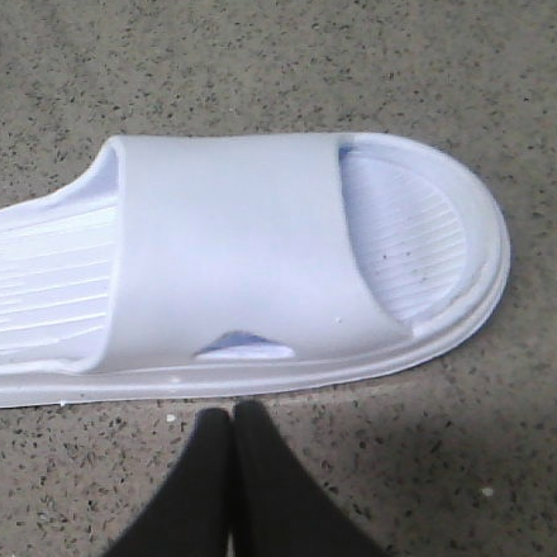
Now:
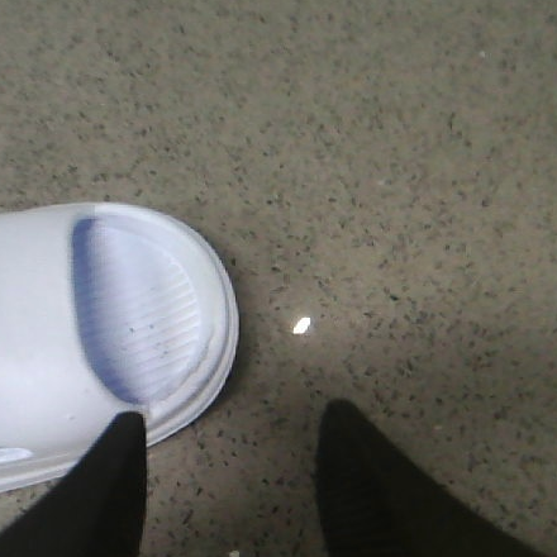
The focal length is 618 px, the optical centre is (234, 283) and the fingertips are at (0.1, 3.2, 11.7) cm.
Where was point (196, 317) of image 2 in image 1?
[462, 245]
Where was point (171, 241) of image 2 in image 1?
[435, 170]
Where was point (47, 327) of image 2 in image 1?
[320, 235]
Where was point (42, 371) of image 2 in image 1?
[318, 273]
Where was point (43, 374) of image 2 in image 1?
[319, 276]
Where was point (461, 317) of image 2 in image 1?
out of view
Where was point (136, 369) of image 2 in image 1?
[391, 293]
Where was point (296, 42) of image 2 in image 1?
out of view
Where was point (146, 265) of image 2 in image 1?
[403, 195]
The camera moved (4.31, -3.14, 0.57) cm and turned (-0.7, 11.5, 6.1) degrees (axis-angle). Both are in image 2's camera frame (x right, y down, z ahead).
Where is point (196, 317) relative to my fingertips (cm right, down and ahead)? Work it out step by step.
Match in image 1: (462, 245)
Lens distortion: small
Corrected for the turn = (462, 245) rotated by (0.7, -11.5, -6.1) degrees = (324, 223)
Parallax in x = 324 - 196 = 128 px
Pixels from centre = 324 - 234 = 90 px
Depth = (focal length * move right - pixels from centre * move ahead) / parallax = (618 * 4.31 - 90 * 0.57) / 128 = (2663.58 - 51.3) / 128 = 2612.28 / 128 = 20.4 cm
Right of the camera = (x - centre x) * depth / focal length = (196 - 234) * 20.4 / 618 = -1.3 cm
Down from the camera = (y - centre y) * depth / focal length = (317 - 283) * 20.4 / 618 = 1.1 cm
Offset = (right, down, depth) - fingertips = (-1.3, 1.1, 20.4) - (0.1, 3.2, 11.7) = (-1.4, -2.1, 8.7) cm
Is that point where the fingertips would close? no
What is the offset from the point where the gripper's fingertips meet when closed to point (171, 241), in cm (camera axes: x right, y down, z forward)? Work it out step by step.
Match in image 1: (435, 170)
Lens distortion: small
Corrected for the turn = (435, 170) rotated by (0.7, -11.5, -6.1) degrees = (292, 153)
Parallax in x = 292 - 171 = 121 px
Pixels from centre = 292 - 234 = 58 px
Depth = (focal length * move right - pixels from centre * move ahead) / parallax = (618 * 4.31 - 58 * 0.57) / 121 = (2663.58 - 33.06) / 121 = 2630.52 / 121 = 21.7 cm
Right of the camera = (x - centre x) * depth / focal length = (171 - 234) * 21.7 / 618 = -2.2 cm
Down from the camera = (y - centre y) * depth / focal length = (241 - 283) * 21.7 / 618 = -1.5 cm
Offset = (right, down, depth) - fingertips = (-2.2, -1.5, 21.7) - (0.1, 3.2, 11.7) = (-2.3, -4.7, 10.0) cm
Is that point where the fingertips would close? no
